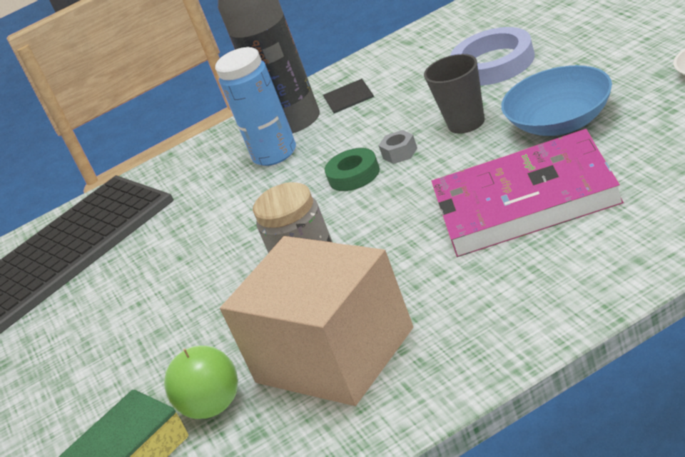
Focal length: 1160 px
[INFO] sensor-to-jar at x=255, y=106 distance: 1.44 meters.
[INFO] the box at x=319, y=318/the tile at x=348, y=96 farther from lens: The tile.
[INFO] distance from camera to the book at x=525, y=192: 1.23 meters.
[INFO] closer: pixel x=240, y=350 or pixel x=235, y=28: Pixel x=240, y=350.
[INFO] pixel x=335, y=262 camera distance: 1.10 meters.
